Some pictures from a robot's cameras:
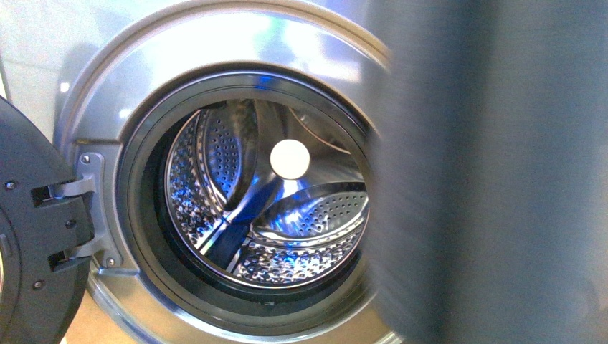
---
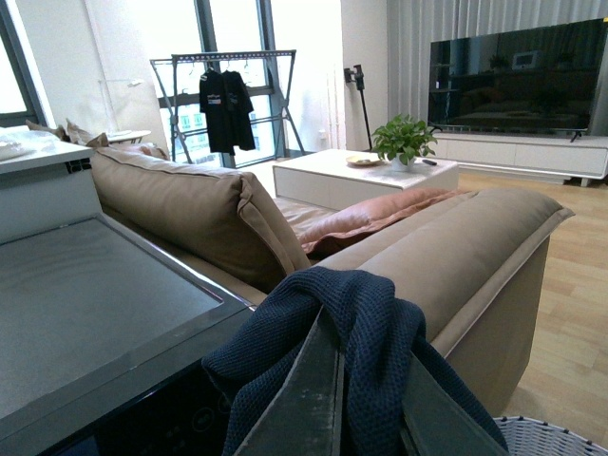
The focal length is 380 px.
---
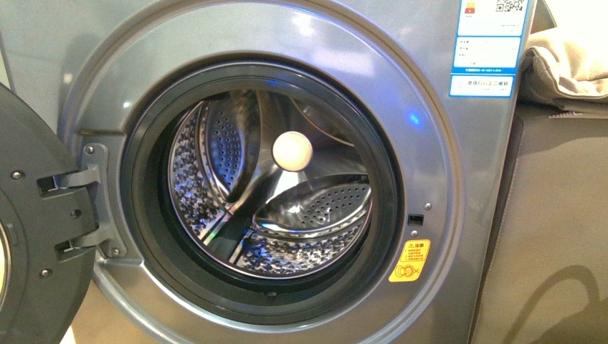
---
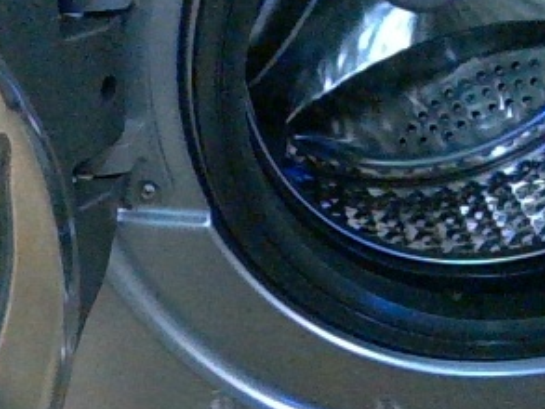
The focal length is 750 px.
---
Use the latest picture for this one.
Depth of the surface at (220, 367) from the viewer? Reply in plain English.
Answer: About 19.2 inches from the camera.
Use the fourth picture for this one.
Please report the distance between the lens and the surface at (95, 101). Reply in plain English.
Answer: Around 13.9 inches.
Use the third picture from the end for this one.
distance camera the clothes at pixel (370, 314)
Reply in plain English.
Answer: Close to 3.1 inches.
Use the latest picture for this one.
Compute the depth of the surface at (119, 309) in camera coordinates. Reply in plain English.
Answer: Maybe 18.3 inches.
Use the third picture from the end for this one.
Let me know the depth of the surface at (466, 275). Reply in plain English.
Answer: Approximately 27.6 inches.
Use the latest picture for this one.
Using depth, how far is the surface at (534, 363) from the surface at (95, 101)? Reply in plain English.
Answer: approx 13.0 inches
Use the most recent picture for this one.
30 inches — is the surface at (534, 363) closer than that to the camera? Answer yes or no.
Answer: yes
